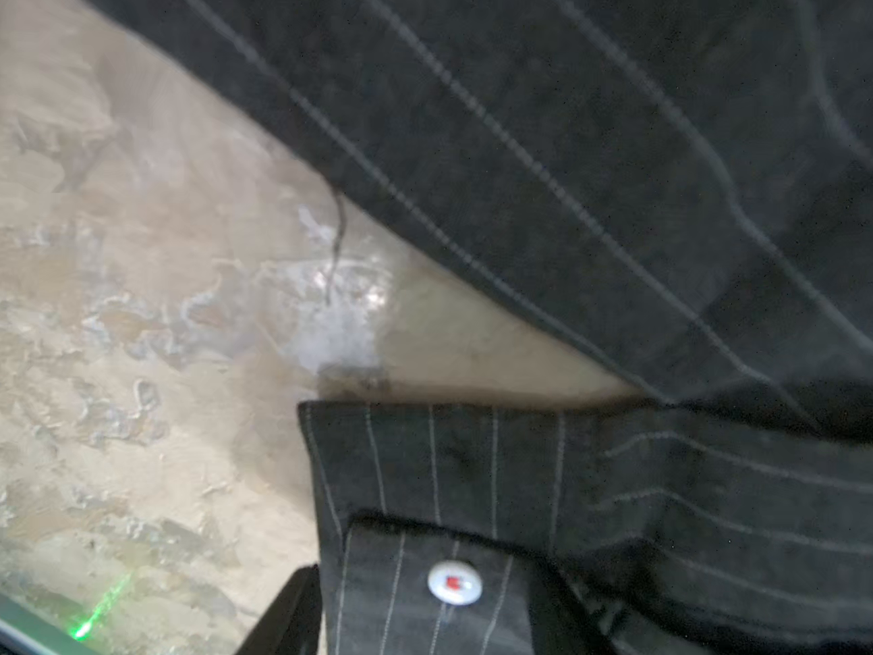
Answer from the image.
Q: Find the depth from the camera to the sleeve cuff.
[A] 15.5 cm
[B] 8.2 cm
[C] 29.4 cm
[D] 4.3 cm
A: [B]
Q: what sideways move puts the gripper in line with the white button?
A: right 0.6 cm
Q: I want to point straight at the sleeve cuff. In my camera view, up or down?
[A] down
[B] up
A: [B]
